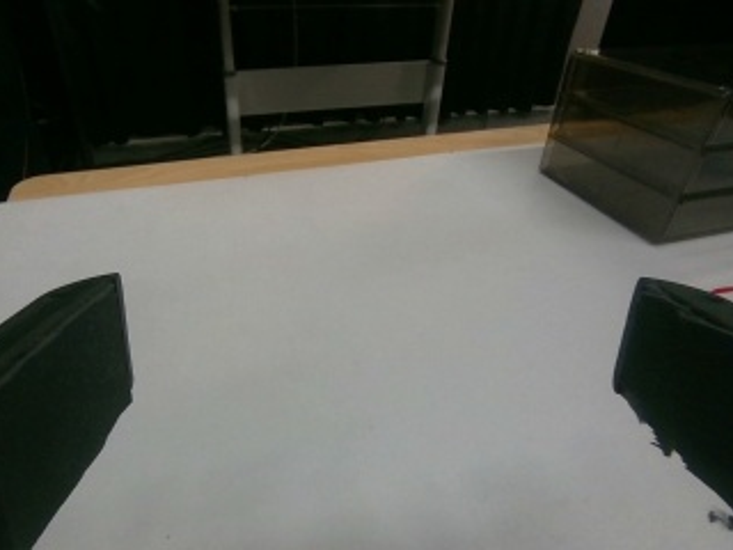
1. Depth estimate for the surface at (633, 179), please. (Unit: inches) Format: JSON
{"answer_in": 14.8}
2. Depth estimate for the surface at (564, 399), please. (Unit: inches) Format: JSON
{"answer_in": 9.5}
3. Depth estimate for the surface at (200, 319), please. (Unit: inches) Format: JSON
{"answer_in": 10.6}
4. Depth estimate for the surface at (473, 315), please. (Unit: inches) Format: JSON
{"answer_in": 11.4}
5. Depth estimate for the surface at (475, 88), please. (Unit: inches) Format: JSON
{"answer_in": 97.4}
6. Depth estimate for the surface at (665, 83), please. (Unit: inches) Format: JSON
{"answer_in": 13.5}
